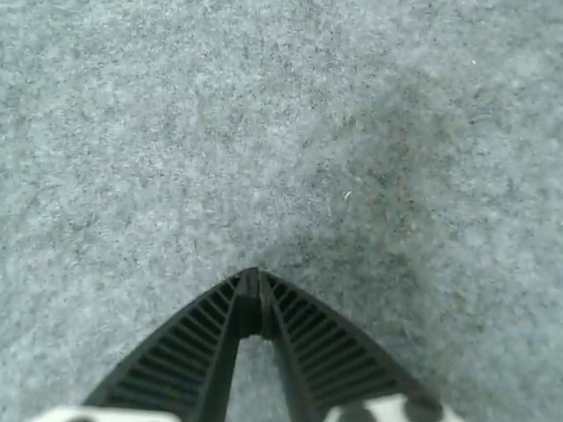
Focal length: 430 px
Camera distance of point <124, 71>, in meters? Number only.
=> 0.186
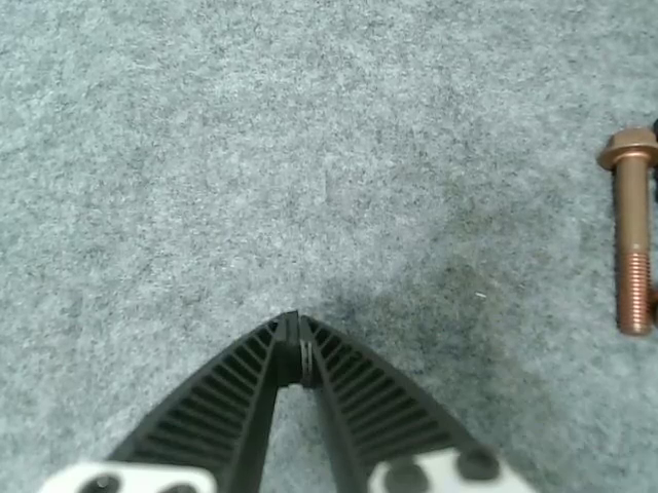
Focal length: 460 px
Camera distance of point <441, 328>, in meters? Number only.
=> 0.164
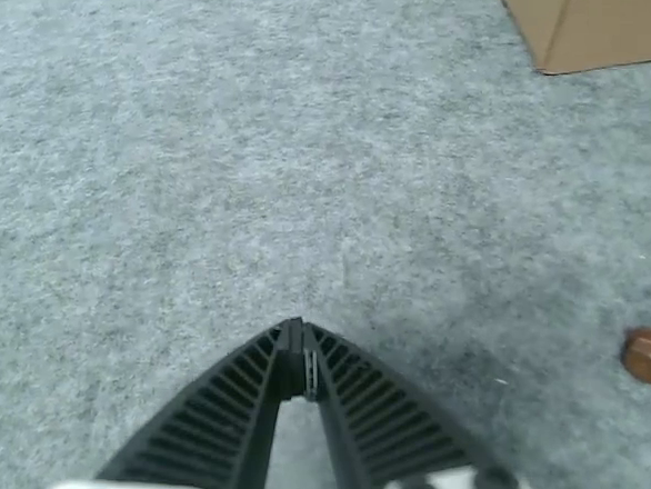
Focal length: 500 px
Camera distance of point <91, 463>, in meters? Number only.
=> 0.174
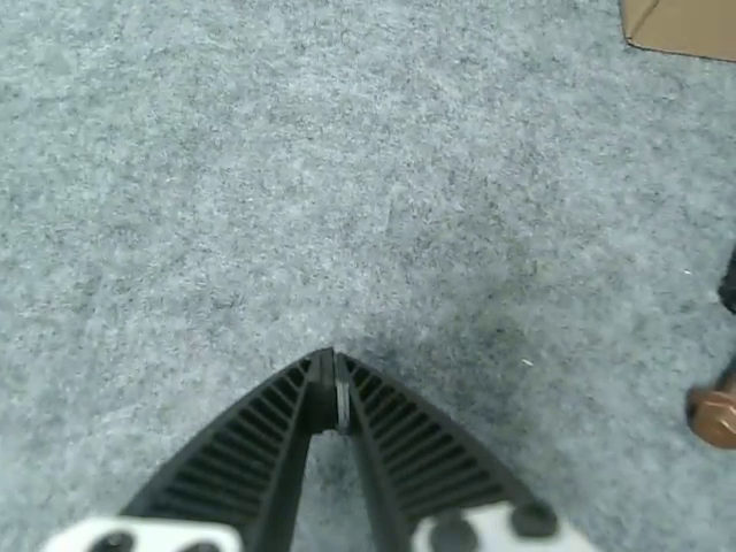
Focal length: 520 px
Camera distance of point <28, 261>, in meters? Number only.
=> 0.174
